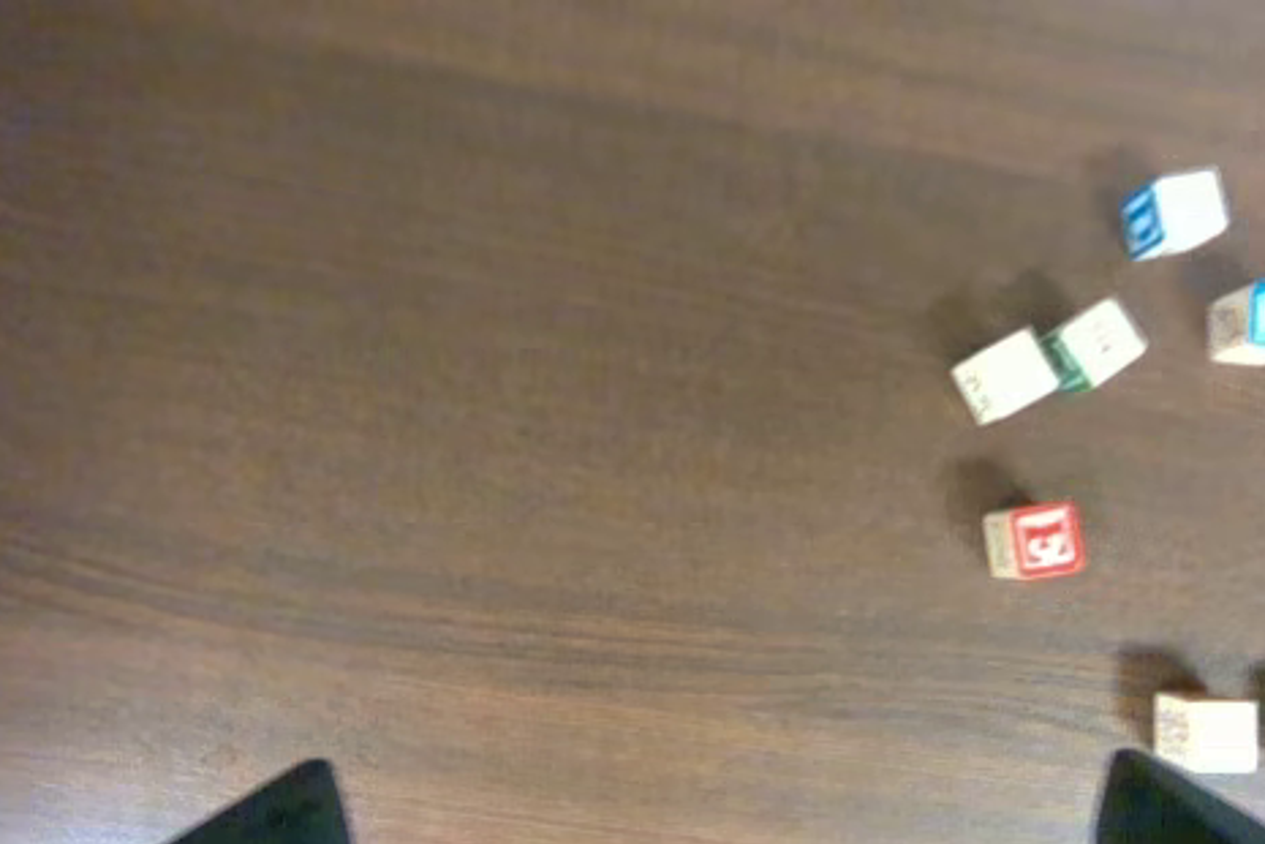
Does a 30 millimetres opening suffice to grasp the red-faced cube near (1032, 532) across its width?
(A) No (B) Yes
A
